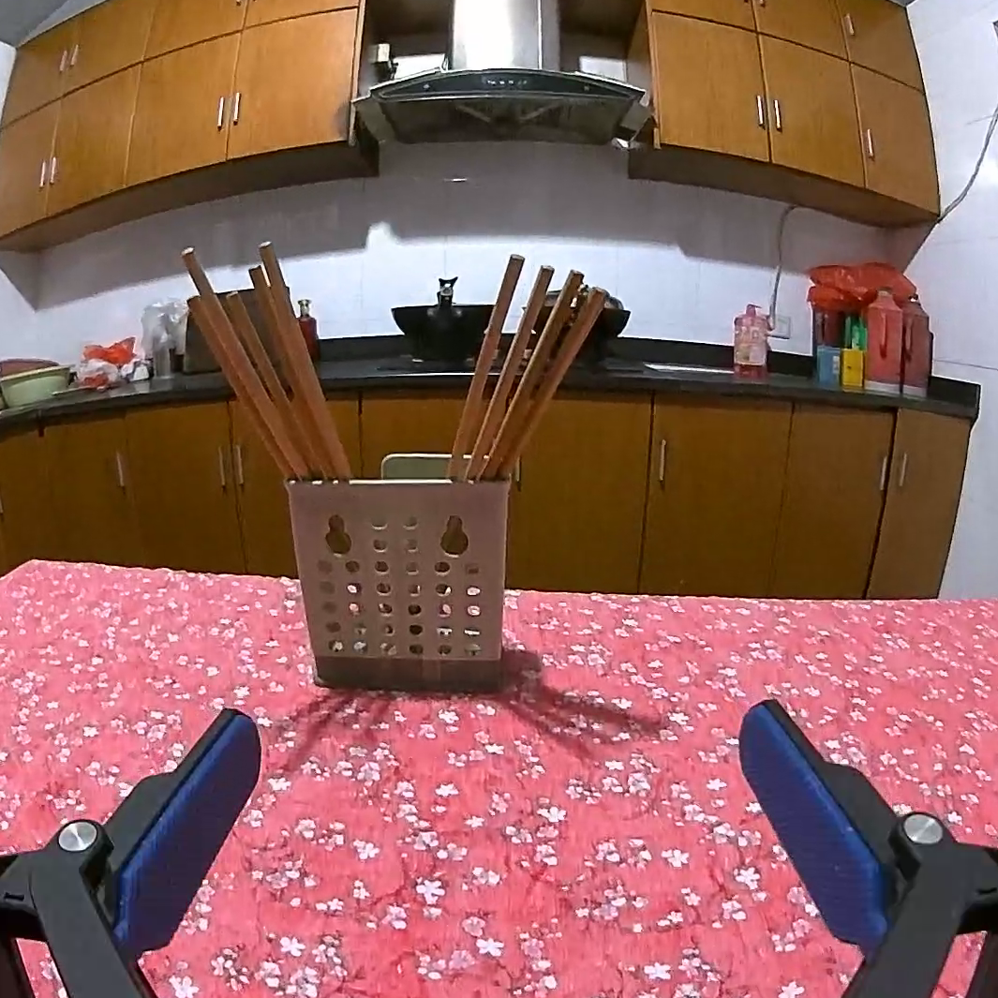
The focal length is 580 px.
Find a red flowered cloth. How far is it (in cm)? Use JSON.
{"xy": [526, 918], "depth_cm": 20.9}
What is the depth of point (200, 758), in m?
0.087
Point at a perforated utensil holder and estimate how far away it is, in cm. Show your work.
Location: (400, 563)
Edge pixels: (301, 585), (503, 585)
Span in pixels = 503 - 301 = 202 px
Real span ≈ 12.8 cm
Distance from the camera = focal length × real span / span in pixels = 580 × 12.8 / 202 = 36.8 cm
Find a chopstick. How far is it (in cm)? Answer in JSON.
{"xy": [494, 410], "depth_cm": 30.0}
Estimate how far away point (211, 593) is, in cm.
49.4
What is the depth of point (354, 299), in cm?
187.2
